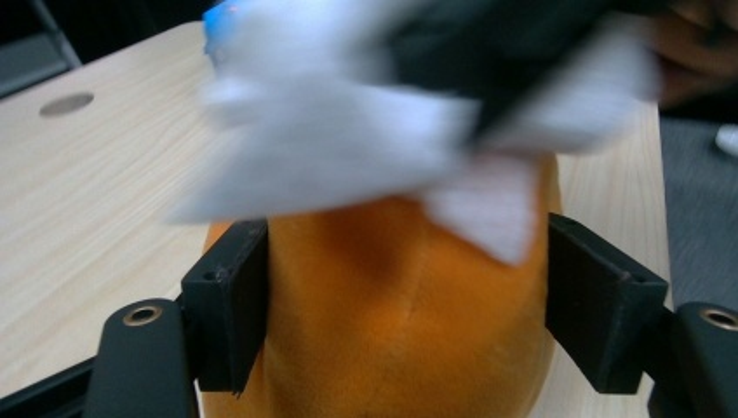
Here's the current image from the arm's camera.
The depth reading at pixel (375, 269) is 3 inches.
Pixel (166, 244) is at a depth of 9 inches.
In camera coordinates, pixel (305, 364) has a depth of 3 inches.
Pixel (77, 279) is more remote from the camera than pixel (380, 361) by 6 inches.
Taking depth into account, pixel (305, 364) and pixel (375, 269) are 1 inch apart.
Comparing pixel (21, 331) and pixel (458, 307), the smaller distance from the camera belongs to pixel (458, 307).
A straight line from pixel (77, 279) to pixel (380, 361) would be 9 inches long.
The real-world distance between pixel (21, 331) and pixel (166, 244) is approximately 3 inches.
